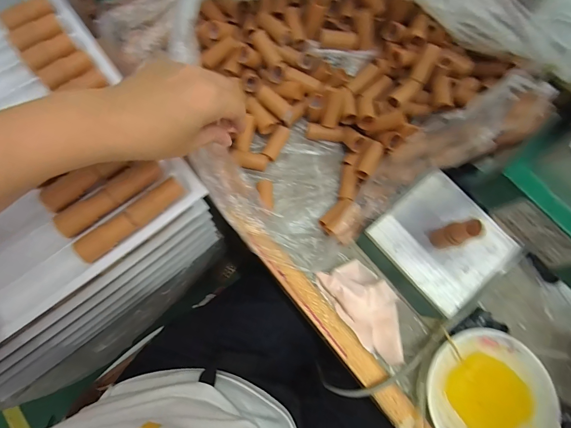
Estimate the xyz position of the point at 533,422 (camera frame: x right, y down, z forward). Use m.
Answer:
(0.255, 0.217, 0.364)

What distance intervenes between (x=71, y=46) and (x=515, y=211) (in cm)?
43.0

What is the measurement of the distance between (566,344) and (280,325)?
1.114 ft

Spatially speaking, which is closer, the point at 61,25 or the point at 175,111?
the point at 175,111

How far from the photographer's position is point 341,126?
1.423ft

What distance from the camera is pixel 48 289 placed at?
0.290m

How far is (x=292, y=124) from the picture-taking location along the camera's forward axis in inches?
17.35

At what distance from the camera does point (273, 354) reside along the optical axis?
1.437ft

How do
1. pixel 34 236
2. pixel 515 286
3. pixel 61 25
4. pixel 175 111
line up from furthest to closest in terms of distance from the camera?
pixel 515 286
pixel 61 25
pixel 34 236
pixel 175 111

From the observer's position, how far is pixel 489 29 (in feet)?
1.210

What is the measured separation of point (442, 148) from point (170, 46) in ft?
1.088

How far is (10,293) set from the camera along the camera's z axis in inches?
11.20

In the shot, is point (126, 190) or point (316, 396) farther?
point (316, 396)

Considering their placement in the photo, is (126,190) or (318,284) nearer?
(126,190)

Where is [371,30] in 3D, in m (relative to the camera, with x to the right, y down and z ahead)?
(0.108, -0.235, 0.428)

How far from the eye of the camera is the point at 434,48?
41.9 centimetres

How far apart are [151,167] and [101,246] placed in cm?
9.0

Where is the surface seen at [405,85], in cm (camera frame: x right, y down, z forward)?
(14.7, -16.0, 42.1)

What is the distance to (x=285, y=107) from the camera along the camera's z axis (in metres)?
0.417

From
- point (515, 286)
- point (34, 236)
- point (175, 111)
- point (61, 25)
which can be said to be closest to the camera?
point (175, 111)

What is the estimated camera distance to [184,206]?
12.62 inches

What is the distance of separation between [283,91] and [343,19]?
0.119 metres

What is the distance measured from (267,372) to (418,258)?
238mm
